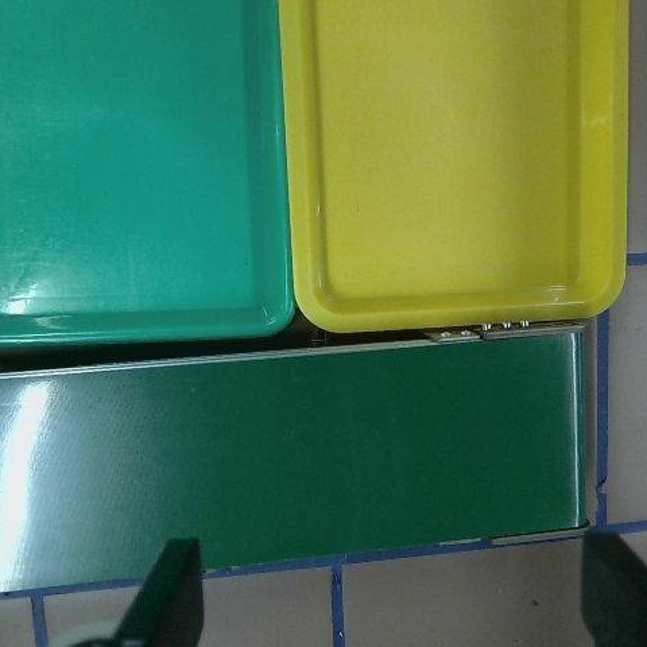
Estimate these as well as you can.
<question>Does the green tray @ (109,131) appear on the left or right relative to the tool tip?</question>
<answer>left</answer>
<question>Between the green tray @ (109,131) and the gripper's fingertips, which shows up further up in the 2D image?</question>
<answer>the green tray @ (109,131)</answer>
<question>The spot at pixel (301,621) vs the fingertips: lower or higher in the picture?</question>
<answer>lower</answer>
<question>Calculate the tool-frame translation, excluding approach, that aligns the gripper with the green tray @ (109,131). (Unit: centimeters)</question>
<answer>18.5 left, then 16.6 up</answer>
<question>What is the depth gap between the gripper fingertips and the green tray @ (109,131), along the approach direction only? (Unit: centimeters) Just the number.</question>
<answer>32.5</answer>
